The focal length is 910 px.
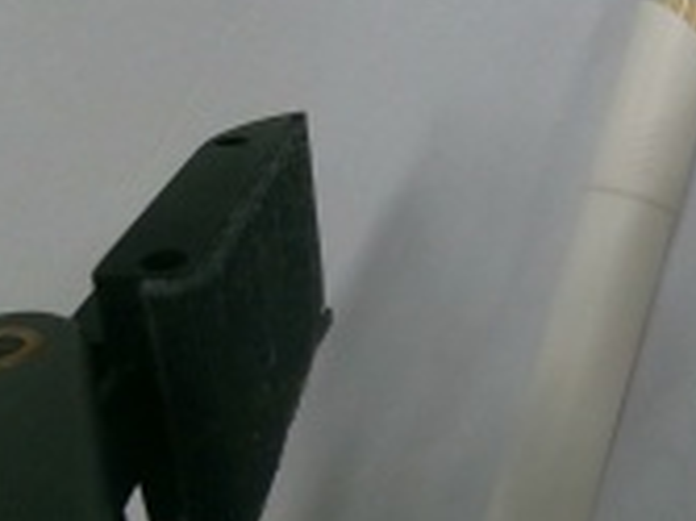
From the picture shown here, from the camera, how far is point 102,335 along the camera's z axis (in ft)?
0.27

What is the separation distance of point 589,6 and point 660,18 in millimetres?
15

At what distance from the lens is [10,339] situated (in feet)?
0.27

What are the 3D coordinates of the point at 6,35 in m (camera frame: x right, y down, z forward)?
(-0.048, -0.032, 0.140)

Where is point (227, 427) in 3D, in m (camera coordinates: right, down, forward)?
(-0.010, 0.015, 0.083)

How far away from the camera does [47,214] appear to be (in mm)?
136

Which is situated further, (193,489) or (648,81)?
(648,81)

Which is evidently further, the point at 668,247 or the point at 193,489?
the point at 668,247

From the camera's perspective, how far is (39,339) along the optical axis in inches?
3.18

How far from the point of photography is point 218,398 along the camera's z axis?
8.1 cm

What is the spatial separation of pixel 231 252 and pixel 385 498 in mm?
54

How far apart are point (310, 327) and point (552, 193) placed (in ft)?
0.13

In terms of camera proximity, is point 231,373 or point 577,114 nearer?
point 231,373

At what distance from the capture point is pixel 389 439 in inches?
4.82

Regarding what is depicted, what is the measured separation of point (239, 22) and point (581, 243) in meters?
0.06

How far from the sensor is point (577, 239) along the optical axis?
0.362ft

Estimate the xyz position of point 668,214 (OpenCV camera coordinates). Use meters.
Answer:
(0.041, -0.006, 0.110)

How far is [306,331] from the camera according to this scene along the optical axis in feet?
0.34

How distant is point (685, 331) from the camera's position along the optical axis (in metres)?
0.12

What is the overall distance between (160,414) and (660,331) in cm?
6.7
